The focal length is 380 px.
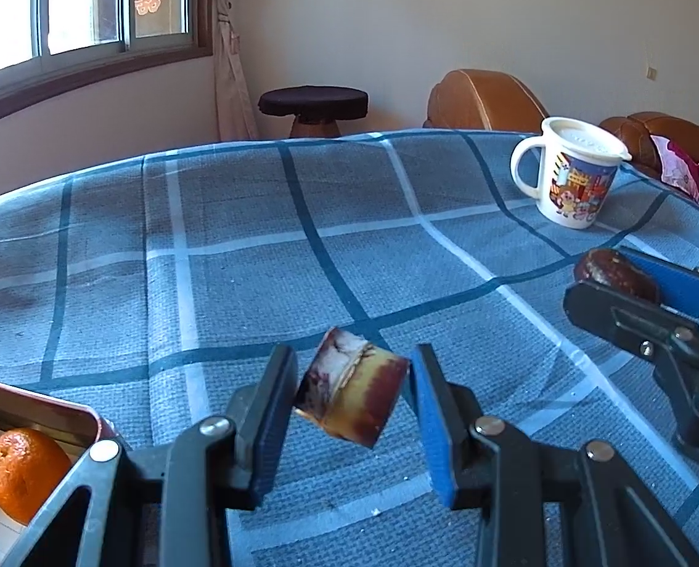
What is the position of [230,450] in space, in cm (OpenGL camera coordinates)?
(-2.7, -3.8, -7.7)

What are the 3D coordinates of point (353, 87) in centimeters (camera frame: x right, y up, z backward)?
(2.4, 125.6, -218.4)

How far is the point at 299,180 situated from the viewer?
1.059ft

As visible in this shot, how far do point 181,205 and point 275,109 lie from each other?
1.744 m

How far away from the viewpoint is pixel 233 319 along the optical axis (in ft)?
0.732

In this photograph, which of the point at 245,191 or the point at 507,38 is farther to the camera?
the point at 507,38

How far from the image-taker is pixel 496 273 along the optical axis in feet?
0.894

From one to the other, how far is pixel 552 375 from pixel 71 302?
0.325 metres

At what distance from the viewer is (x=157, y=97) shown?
1482 mm

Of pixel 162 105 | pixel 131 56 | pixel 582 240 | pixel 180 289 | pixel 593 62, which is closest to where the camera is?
pixel 180 289

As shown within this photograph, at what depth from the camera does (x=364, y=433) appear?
4.25 inches

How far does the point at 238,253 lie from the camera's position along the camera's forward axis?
0.276 m

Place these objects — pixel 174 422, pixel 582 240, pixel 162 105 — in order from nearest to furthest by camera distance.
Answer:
pixel 174 422, pixel 582 240, pixel 162 105

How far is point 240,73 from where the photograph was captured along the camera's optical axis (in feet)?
6.460

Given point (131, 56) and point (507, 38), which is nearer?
point (131, 56)

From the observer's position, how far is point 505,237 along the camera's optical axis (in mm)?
328

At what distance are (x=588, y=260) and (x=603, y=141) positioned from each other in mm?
300

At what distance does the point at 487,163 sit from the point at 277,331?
302 mm

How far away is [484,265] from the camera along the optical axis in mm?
280

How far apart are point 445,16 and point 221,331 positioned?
2403 millimetres

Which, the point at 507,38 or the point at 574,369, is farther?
the point at 507,38

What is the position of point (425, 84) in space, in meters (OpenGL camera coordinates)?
(0.481, 1.257, -2.121)

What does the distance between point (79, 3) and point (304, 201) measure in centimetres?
156.5
